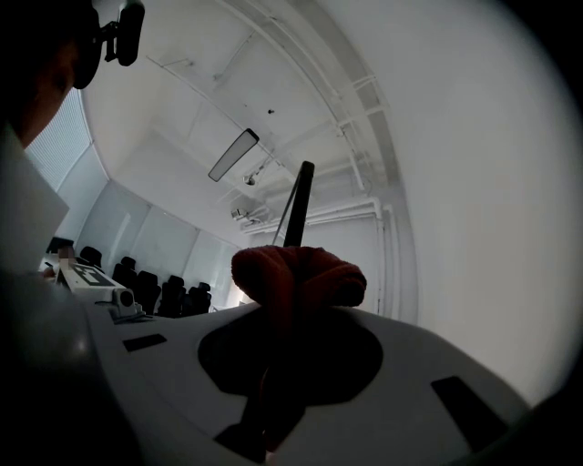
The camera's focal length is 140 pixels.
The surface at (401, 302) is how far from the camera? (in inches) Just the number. 51.5
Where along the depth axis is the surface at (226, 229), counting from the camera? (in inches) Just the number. 133.6
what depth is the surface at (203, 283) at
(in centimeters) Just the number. 268.6
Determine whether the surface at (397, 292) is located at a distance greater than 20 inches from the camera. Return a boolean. True
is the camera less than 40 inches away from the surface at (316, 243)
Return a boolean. False
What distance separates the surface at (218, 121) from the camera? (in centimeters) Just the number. 180.1
